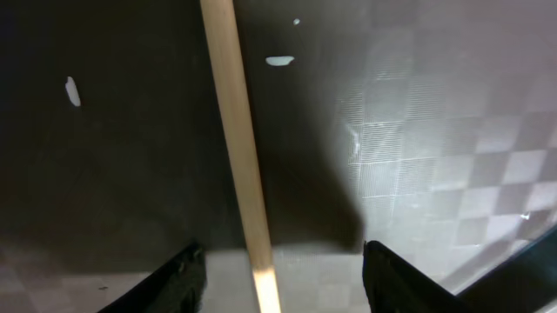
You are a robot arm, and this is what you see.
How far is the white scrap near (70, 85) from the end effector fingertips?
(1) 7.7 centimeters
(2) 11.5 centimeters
(1)
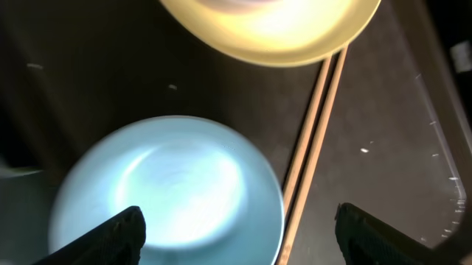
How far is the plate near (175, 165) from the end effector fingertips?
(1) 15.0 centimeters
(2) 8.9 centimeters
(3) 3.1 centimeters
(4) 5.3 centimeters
(2)
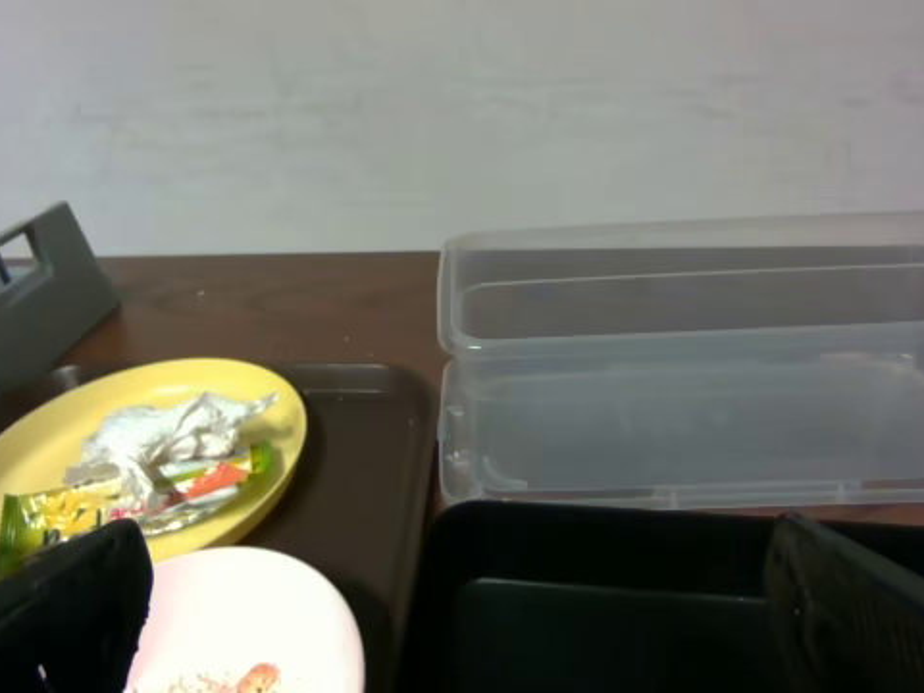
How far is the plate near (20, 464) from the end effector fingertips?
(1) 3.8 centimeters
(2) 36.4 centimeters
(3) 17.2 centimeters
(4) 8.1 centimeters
(2)
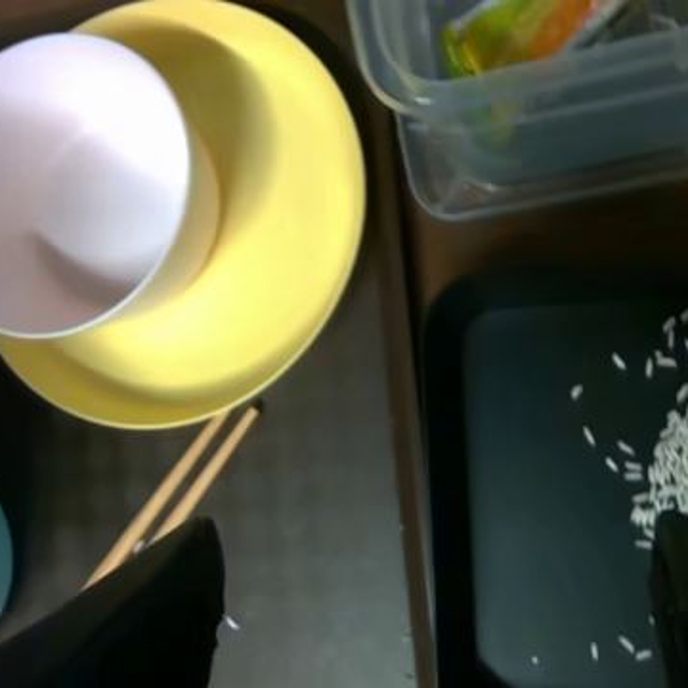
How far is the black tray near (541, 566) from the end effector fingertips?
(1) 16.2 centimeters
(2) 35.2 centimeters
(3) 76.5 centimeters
(1)
